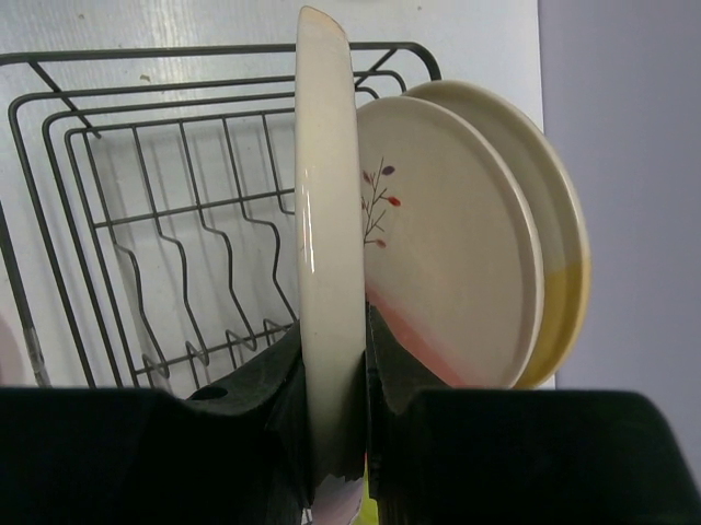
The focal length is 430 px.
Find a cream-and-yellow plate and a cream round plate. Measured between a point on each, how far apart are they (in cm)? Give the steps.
Cream-and-yellow plate: pixel (564, 252), depth ≈ 20.5 cm
Cream round plate: pixel (326, 209), depth ≈ 9.9 cm
Gap in the image plane ≈ 10.6 cm
Depth gap = 20.5 - 9.9 = 10.6 cm
Total distance = √(gap in the image plane² + depth gap²) = √(10.6² + 10.6²) = 15.0 cm
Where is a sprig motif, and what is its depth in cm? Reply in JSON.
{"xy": [374, 203], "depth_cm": 30.2}
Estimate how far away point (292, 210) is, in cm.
36.2
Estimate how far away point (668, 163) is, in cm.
37.0
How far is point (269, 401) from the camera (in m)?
0.068
